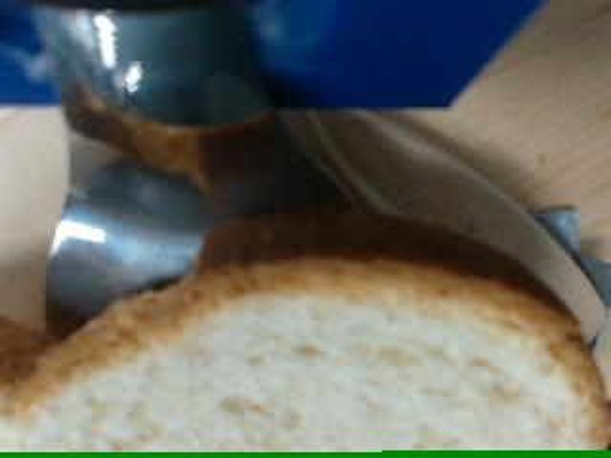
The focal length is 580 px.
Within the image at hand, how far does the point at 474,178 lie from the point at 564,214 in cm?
2.6

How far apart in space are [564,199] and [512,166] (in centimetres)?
1.2

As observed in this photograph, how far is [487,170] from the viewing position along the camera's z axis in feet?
0.363

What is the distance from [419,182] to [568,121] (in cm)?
3.5

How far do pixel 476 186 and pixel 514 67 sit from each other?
0.99 inches

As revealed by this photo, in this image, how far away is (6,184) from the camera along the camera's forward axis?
97 millimetres

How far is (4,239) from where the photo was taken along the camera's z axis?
9.9cm

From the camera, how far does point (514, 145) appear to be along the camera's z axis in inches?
4.32

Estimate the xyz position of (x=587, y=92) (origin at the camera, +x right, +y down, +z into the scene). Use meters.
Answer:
(0.050, -0.025, 0.108)

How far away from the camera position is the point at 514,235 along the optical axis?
98 mm

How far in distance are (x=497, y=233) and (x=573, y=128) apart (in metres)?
0.029

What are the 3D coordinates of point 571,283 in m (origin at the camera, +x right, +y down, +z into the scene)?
(0.044, 0.010, 0.100)

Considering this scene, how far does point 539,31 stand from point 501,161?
2.4 cm

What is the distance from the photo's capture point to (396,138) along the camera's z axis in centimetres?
9.7

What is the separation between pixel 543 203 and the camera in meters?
0.113

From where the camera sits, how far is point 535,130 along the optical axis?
0.358 feet

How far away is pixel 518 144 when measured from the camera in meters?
0.110

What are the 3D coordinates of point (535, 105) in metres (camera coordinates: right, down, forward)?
(0.041, -0.022, 0.108)
